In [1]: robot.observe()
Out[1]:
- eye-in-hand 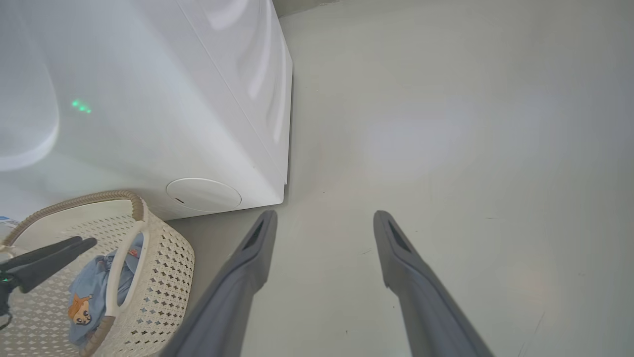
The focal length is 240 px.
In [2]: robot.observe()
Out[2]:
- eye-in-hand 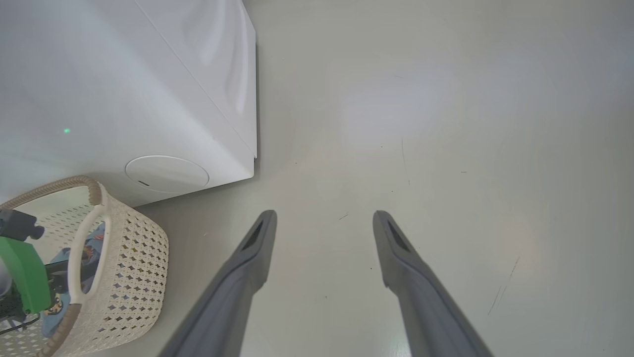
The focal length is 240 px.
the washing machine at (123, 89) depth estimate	0.216 meters
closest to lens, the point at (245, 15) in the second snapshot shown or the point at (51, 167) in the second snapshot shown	the point at (51, 167) in the second snapshot shown
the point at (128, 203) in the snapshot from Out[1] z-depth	0.361 meters
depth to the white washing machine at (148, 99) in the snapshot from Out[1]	0.220 meters
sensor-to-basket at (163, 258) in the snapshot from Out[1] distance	0.333 meters
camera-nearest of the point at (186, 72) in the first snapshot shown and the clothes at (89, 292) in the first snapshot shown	the point at (186, 72) in the first snapshot shown
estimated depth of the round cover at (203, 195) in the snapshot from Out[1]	0.370 meters
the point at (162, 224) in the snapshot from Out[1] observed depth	0.343 meters
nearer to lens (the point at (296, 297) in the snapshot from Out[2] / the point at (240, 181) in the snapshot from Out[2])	the point at (296, 297) in the snapshot from Out[2]
